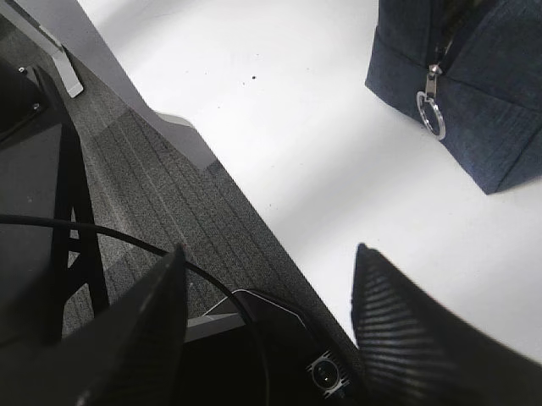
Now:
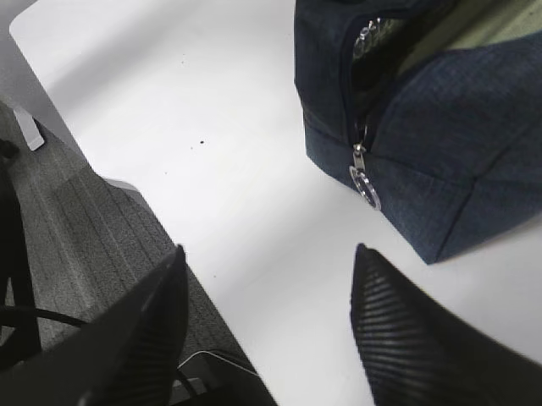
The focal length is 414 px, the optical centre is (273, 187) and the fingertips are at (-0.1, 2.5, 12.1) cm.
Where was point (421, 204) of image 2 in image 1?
[491, 132]
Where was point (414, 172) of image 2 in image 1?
[490, 98]
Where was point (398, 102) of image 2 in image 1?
[492, 17]
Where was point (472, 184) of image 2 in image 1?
out of view
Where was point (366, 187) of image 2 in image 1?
[434, 113]
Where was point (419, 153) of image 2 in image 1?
[499, 75]
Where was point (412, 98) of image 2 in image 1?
[509, 12]
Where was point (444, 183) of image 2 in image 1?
[521, 108]
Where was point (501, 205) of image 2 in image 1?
out of view
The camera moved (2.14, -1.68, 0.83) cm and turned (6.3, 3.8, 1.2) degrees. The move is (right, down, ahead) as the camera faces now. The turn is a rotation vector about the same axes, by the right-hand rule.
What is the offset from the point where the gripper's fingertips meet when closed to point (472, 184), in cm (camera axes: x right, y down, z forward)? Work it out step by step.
Match in image 1: out of view, so can't triangulate
Depth by eye ~ 19.8 cm
Right of the camera = (x - centre x) * depth / focal length = (472 - 273) * 19.8 / 414 = 9.5 cm
Down from the camera = (y - centre y) * depth / focal length = (184 - 187) * 19.8 / 414 = -0.1 cm
From the fingertips = (right, down, depth) - fingertips = (9.5, -0.1, 19.8) - (-0.1, 2.5, 12.1) = (9.6, -2.6, 7.7) cm
Would closing now pinch that exact spot? no
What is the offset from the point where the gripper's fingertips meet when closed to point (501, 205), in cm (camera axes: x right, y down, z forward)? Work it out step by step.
Match in image 1: out of view, so can't triangulate
Depth by eye ~ 20.8 cm
Right of the camera = (x - centre x) * depth / focal length = (501 - 273) * 20.8 / 414 = 11.5 cm
Down from the camera = (y - centre y) * depth / focal length = (205 - 187) * 20.8 / 414 = 0.9 cm
From the fingertips = (right, down, depth) - fingertips = (11.5, 0.9, 20.8) - (-0.1, 2.5, 12.1) = (11.6, -1.6, 8.7) cm
Would closing now pinch that exact spot? no
